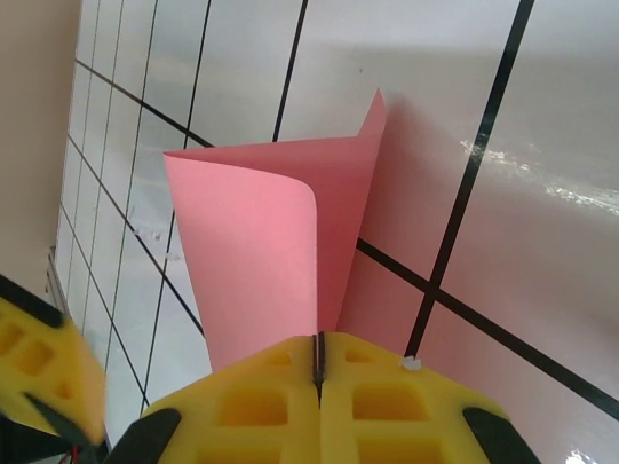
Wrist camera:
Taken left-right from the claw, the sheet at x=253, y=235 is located 0.018 m to the left.
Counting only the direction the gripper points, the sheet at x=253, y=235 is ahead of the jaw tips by 0.042 m.
